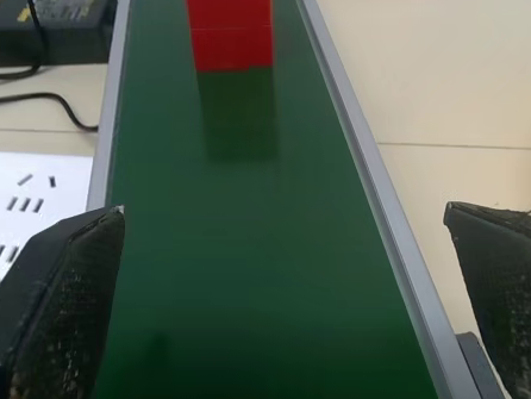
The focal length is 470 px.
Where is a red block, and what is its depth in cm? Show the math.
Position in the image: (220, 49)
Opposite edges: (193, 50), (271, 46)
Span in the image = √((271 − 193)² + (50 − 46)²) = 78 px
Physical span ≈ 3.3 cm
Distance = focal length × physical span / span in the image = 470 × 3.3 / 78 = 19.9 cm
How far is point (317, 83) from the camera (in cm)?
19.5
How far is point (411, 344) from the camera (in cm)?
11.8
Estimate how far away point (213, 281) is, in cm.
13.1
